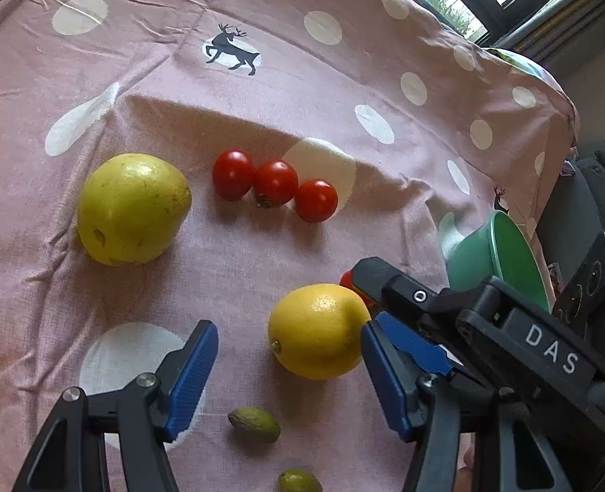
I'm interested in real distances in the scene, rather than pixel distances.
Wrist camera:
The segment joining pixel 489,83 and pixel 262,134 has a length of 590 mm.
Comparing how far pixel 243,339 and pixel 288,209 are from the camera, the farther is pixel 288,209.
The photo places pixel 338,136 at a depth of 239 mm.
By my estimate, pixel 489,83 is 432 mm from the camera.
